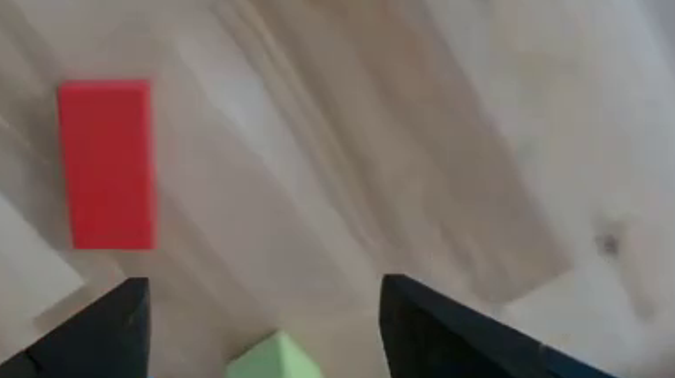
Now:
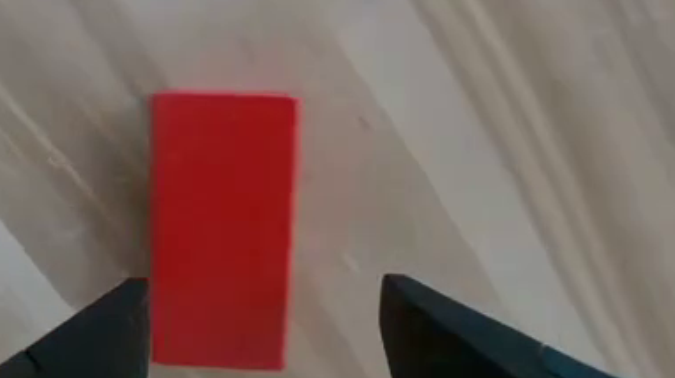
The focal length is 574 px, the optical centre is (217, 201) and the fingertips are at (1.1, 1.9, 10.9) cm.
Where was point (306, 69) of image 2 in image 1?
[156, 62]
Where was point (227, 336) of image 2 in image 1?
[114, 228]
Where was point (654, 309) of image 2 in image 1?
[382, 201]
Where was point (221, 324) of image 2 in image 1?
[111, 221]
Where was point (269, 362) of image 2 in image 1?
[145, 245]
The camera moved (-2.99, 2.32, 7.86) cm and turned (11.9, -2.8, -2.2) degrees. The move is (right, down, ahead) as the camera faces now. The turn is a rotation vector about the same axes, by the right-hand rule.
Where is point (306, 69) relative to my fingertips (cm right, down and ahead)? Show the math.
Match in image 1: (156, 62)
Lens distortion: small
Corrected for the turn = (156, 62) rotated by (-11.9, 2.8, 2.2) degrees = (189, 182)
Disparity in x = 189 - 306 = -117 px
Pixels from centre = 189 - 217 = -28 px
Depth = (focal length * move right - pixels from centre * move ahead) / disparity = (574 * (-2.99) - (-28) * 7.86) / (-117) = (-1716.26 - (-220.08)) / (-117) = -1496.18 / (-117) = 12.8 cm
Right of the camera = (x - centre x) * depth / focal length = (306 - 217) * 12.8 / 574 = 2.0 cm
Down from the camera = (y - centre y) * depth / focal length = (69 - 201) * 12.8 / 574 = -2.9 cm
Offset = (right, down, depth) - fingertips = (2.0, -2.9, 12.8) - (1.1, 1.9, 10.9) = (0.9, -4.8, 1.9) cm
Is that point where the fingertips would close? no
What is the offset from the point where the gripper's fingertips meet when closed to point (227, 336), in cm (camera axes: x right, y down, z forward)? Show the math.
Match in image 1: (114, 228)
Lens distortion: small
Corrected for the turn = (114, 228) rotated by (-11.9, 2.8, 2.2) degrees = (137, 346)
Disparity in x = 137 - 227 = -90 px
Pixels from centre = 137 - 217 = -80 px
Depth = (focal length * move right - pixels from centre * move ahead) / disparity = (574 * (-2.99) - (-80) * 7.86) / (-90) = (-1716.26 - (-628.8)) / (-90) = -1087.46 / (-90) = 12.1 cm
Right of the camera = (x - centre x) * depth / focal length = (227 - 217) * 12.1 / 574 = 0.2 cm
Down from the camera = (y - centre y) * depth / focal length = (336 - 201) * 12.1 / 574 = 2.8 cm
Offset = (right, down, depth) - fingertips = (0.2, 2.8, 12.1) - (1.1, 1.9, 10.9) = (-0.9, 0.9, 1.2) cm
Is that point where the fingertips would close? maybe
